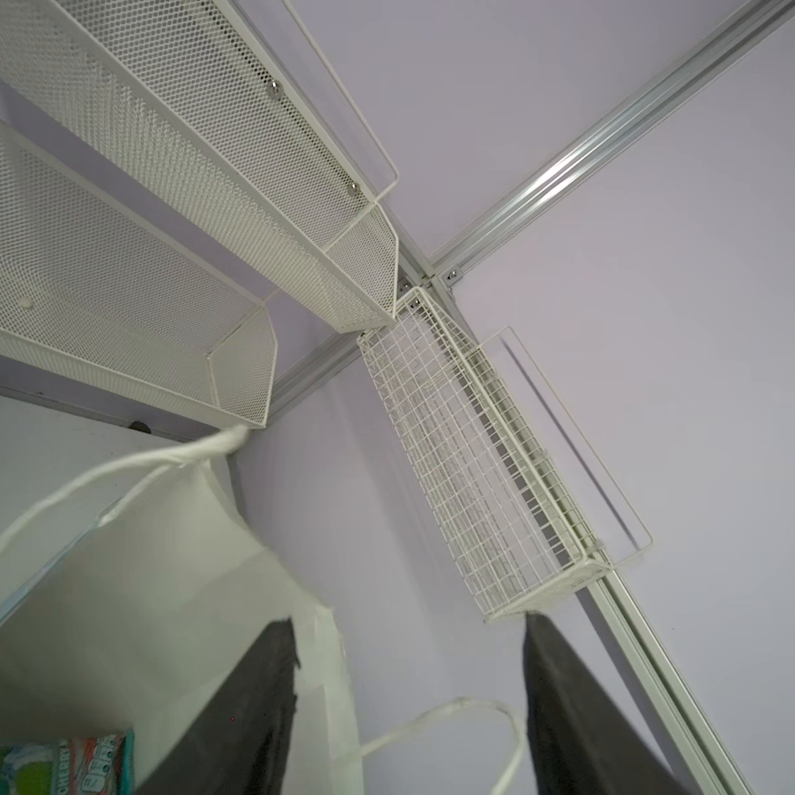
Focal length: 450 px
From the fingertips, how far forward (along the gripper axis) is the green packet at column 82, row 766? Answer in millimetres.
83 mm.
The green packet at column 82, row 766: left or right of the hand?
Left.
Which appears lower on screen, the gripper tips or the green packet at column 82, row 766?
The green packet at column 82, row 766.
